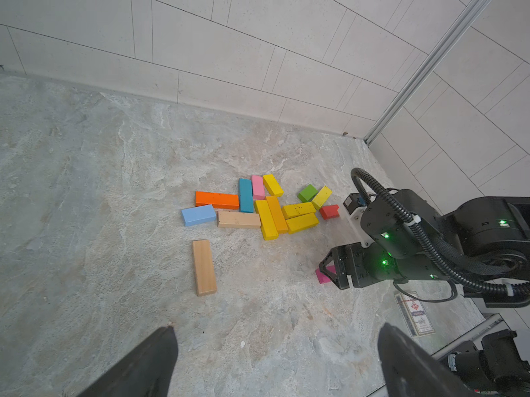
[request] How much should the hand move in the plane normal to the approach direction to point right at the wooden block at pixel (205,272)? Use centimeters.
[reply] The alignment correction needed for the wooden block at pixel (205,272) in the gripper's frame is 12.0 centimetres to the left and 16.3 centimetres down.
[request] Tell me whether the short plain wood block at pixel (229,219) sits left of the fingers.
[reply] Yep.
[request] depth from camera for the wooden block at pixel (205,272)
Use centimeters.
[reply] Somewhere near 36.3 centimetres.
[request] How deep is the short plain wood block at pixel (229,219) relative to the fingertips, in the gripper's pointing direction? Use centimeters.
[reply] 31.9 centimetres or so.
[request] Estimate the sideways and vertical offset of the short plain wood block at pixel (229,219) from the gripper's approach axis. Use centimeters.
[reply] Shift 9.8 centimetres to the left and 12.9 centimetres down.
